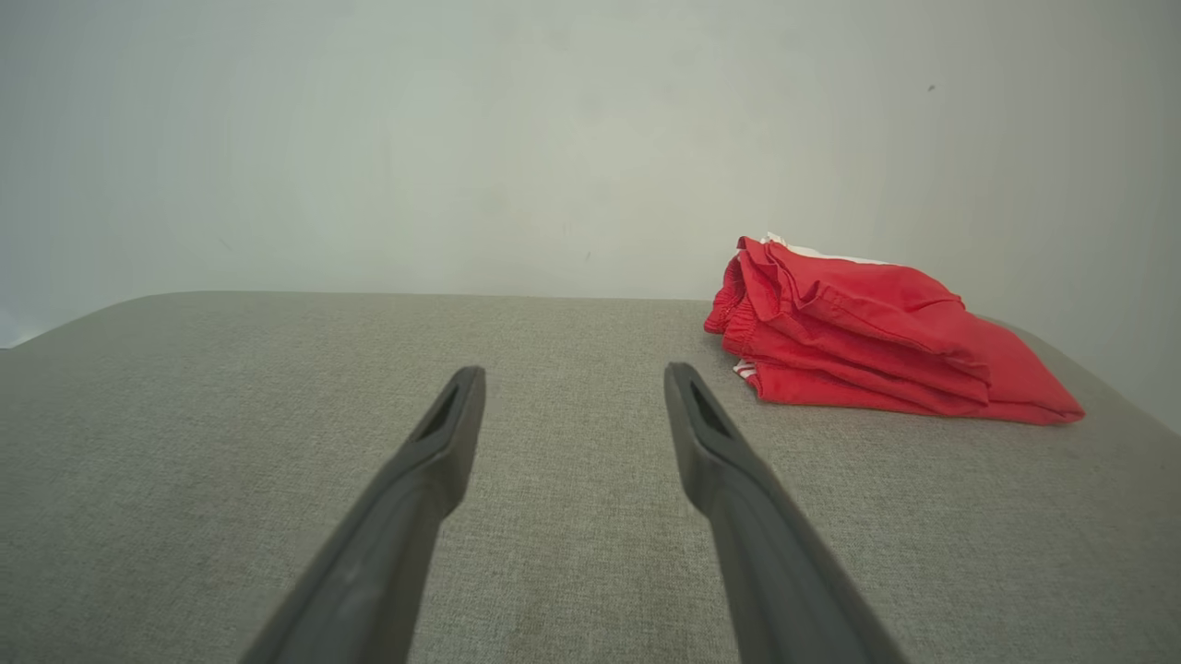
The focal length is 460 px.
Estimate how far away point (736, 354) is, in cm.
30.0
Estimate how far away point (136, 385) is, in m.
0.310
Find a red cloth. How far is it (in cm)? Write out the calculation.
Position in the image: (854, 333)
Opposite edges: (712, 310), (1049, 372)
Size in the image = √((1049 − 712)² + (372 − 310)²) = 343 px
Physical size ≈ 21.4 cm
Distance from the camera = focal length × physical size ÷ size in the image = 460 × 21.4 ÷ 343 = 28.7 cm
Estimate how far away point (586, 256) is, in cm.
58.0
